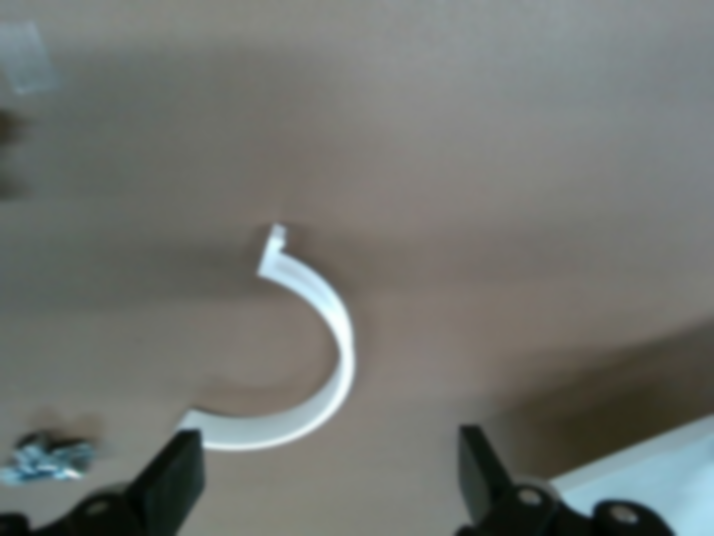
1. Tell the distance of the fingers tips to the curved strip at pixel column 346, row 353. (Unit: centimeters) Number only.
12
